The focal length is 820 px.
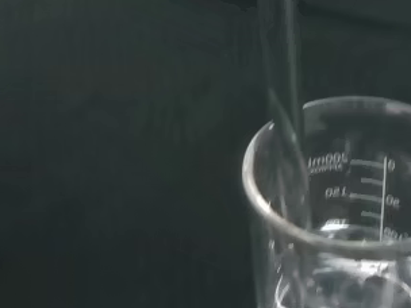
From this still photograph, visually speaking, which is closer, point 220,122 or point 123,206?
point 123,206

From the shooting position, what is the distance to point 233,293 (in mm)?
346

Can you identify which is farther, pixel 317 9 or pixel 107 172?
pixel 317 9

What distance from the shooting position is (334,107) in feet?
0.923

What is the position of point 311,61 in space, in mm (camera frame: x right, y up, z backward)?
(58, 51, -459)

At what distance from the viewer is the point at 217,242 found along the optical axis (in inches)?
14.47

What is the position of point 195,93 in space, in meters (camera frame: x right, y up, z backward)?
(-0.005, 0.033, -0.447)

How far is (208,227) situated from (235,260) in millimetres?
23

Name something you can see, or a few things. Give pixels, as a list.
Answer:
- small clear beaker (361, 263)

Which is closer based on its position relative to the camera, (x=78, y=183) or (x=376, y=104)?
(x=376, y=104)

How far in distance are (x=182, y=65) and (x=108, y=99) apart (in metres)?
0.048

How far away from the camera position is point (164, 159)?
40.9cm

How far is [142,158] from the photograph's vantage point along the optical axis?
1.350 ft

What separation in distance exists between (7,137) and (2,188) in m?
0.039

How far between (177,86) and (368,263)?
0.201 m

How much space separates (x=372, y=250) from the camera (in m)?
0.233

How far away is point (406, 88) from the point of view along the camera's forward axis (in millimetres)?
434

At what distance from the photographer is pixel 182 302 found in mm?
345
